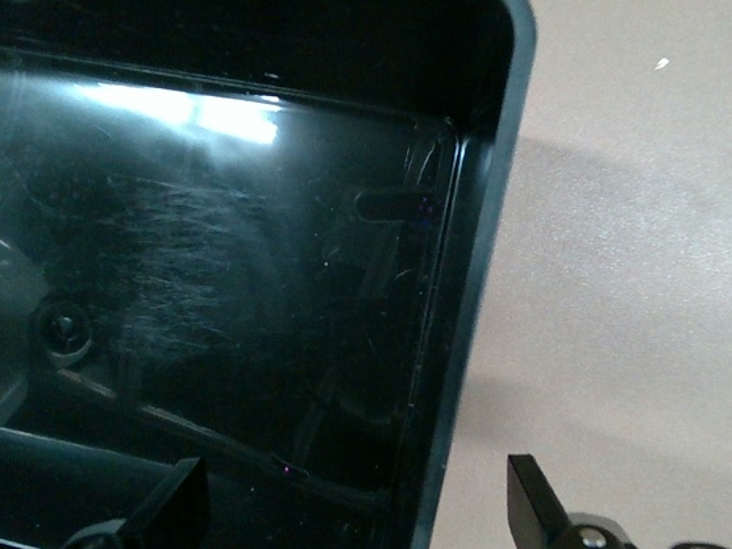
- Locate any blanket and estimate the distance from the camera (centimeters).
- I can't spot any blanket.
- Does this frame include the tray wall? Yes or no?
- yes
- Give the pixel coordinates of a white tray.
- I don't see any white tray in this image.
